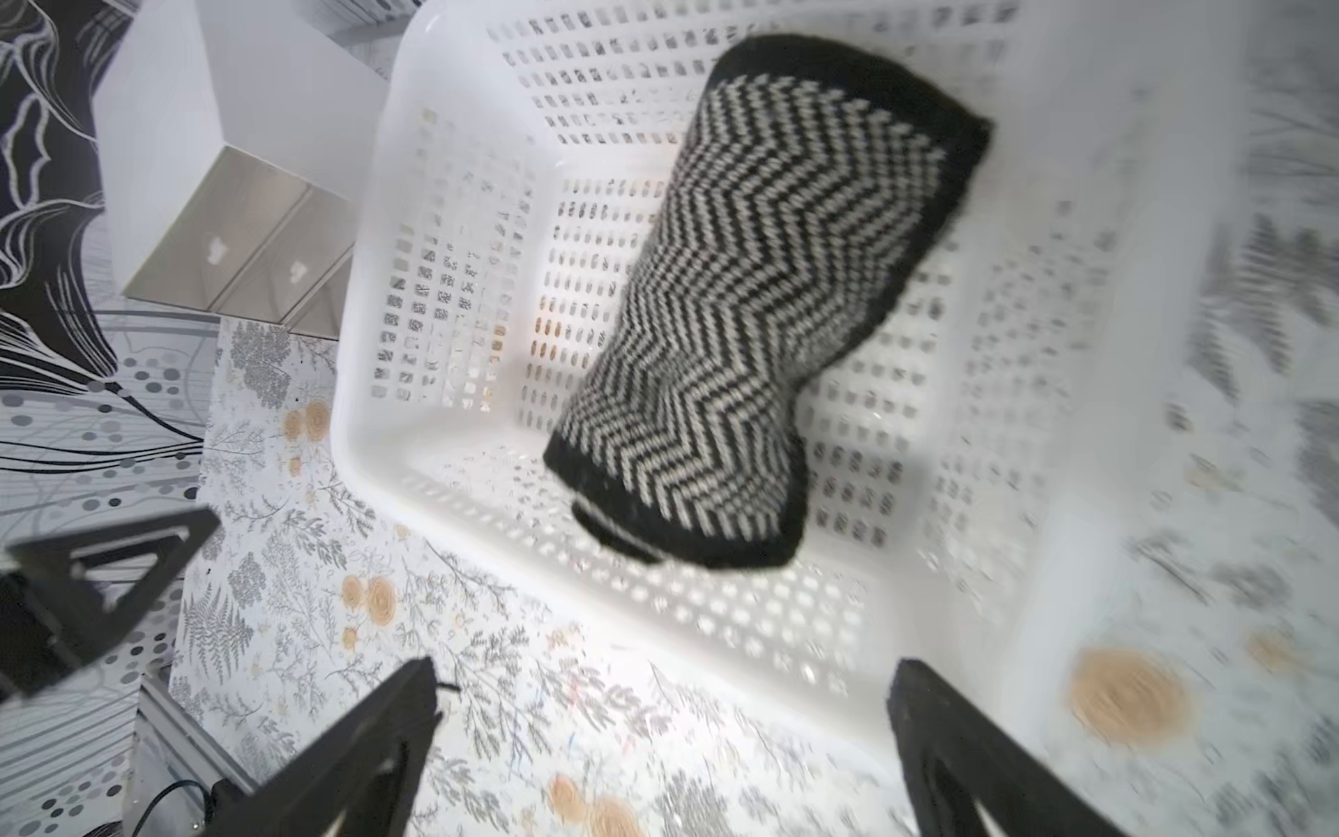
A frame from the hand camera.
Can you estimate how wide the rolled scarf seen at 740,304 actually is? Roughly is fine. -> approx. 4 inches
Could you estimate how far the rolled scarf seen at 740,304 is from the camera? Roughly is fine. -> approx. 7 inches
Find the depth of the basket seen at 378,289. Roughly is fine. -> approx. 11 inches
